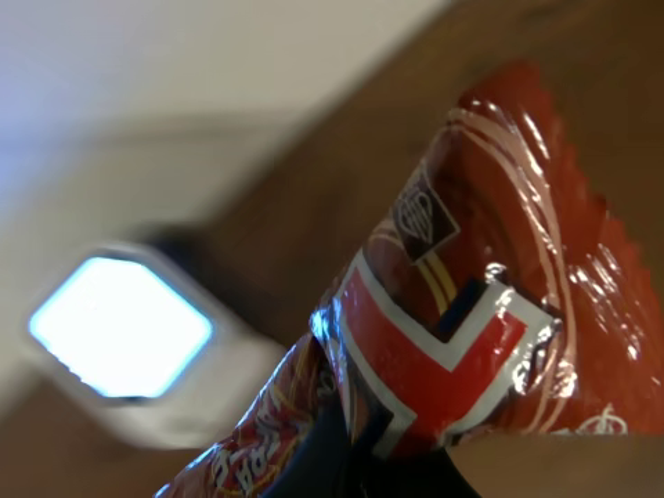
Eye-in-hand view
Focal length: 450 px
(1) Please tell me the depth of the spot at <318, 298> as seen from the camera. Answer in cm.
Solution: From the viewpoint of this photo, the spot at <318, 298> is 34.3 centimetres away.
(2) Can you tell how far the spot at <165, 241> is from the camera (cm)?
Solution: The distance between the lens and the spot at <165, 241> is 40.0 centimetres.
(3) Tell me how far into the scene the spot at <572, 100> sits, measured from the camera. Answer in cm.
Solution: Relative to the camera, the spot at <572, 100> sits at a depth of 35.1 centimetres.
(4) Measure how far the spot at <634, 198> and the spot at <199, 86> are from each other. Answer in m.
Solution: The distance separating the spot at <634, 198> and the spot at <199, 86> is roughly 0.322 metres.
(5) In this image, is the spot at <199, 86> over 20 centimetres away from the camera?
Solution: yep
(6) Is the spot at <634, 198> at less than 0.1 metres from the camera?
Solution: nope
